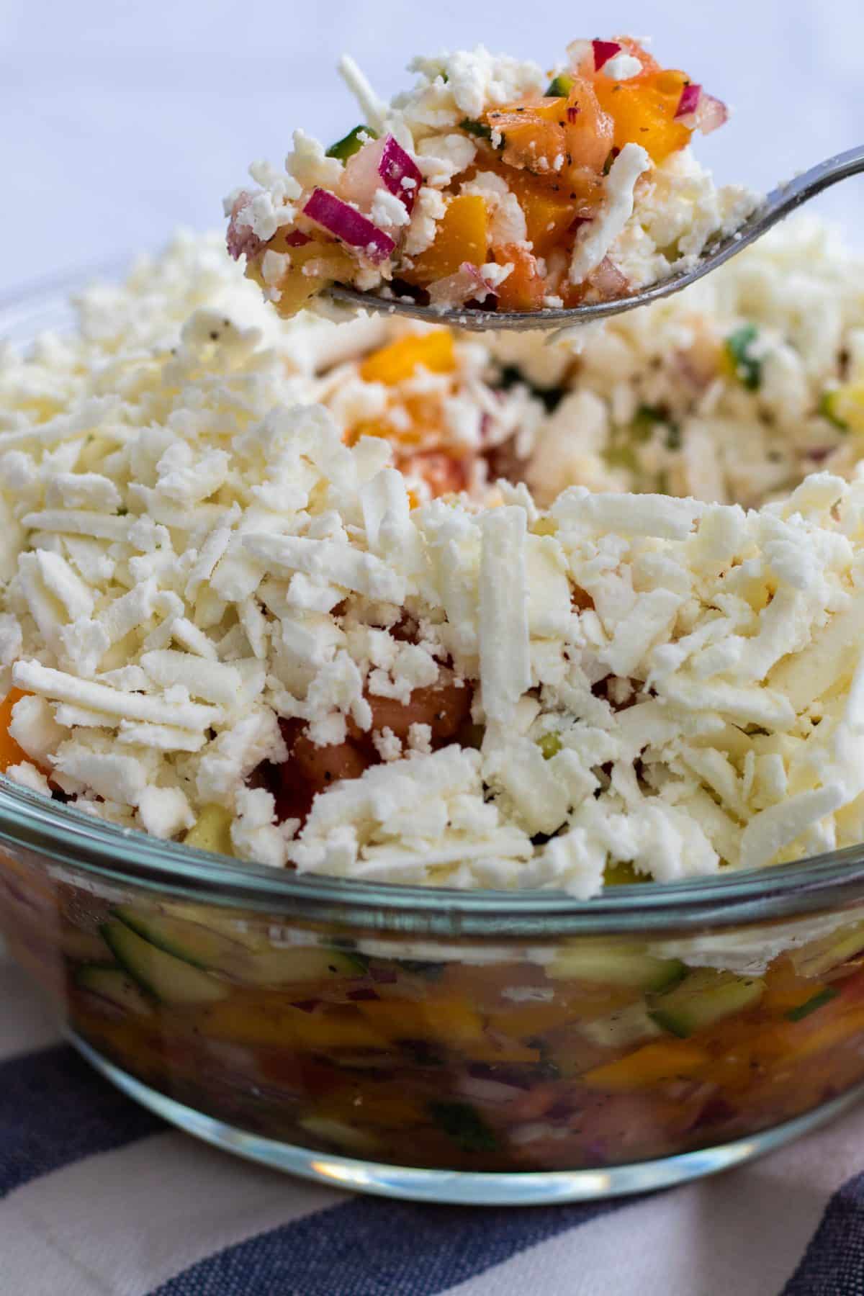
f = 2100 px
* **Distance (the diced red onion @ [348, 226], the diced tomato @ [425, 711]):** 2.7 inches
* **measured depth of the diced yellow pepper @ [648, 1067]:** 10.8 inches
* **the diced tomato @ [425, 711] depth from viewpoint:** 10.8 inches
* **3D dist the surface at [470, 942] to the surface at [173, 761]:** 2.0 inches
